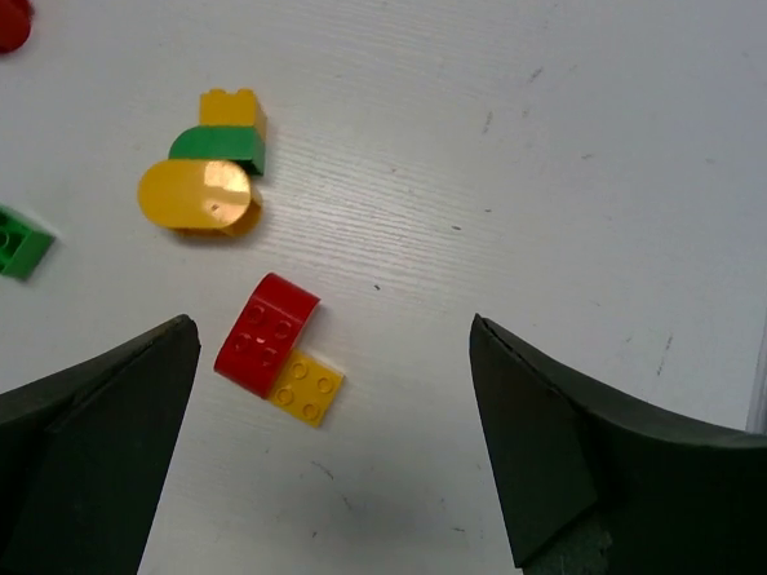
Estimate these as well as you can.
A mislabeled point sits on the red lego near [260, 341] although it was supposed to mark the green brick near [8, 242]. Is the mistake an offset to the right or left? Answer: right
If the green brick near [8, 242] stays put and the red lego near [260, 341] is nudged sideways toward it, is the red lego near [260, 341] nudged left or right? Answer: left
